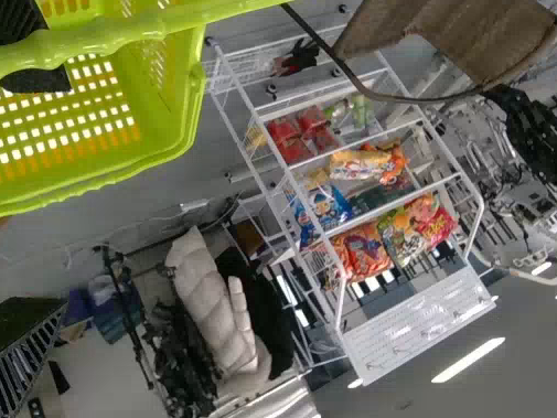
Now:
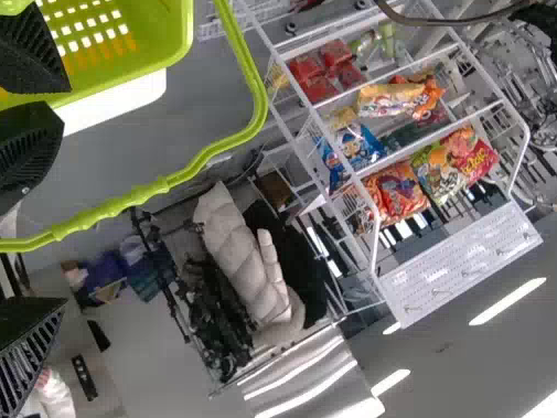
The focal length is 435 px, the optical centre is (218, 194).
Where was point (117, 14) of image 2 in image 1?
[126, 107]
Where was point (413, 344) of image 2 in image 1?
[377, 400]
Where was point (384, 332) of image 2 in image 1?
[349, 386]
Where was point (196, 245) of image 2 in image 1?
[167, 289]
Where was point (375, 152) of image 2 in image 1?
[344, 213]
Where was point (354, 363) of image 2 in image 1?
[318, 417]
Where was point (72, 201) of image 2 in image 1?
[45, 238]
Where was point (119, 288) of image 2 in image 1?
[84, 328]
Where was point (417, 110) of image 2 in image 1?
[384, 176]
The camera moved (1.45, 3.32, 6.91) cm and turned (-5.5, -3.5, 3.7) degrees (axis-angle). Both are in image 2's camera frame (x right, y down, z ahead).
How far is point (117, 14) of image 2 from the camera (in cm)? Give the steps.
In image 1: (126, 107)
Lens distortion: small
With the camera's turn undone = (126, 107) rotated by (5.5, 3.5, -3.7) degrees = (145, 69)
Parallax in y = 69 - 14 = 55 px
Pixels from centre = 69 - 194 = -125 px
Depth = (focal length * move down - pixels from centre * move ahead) / parallax = (435 * 3.32 - (-125) * 6.91) / 55 = (1444.2 - (-863.75)) / 55 = 2307.95 / 55 = 42.0 cm
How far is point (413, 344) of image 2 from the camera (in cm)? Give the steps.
In image 1: (377, 400)
Lens distortion: small
With the camera's turn undone = (377, 400) rotated by (5.5, 3.5, -3.7) degrees = (413, 344)
Parallax in x = 413 - 413 = 0 px, too small to triangulate
Depth by eye: about 621.5 cm
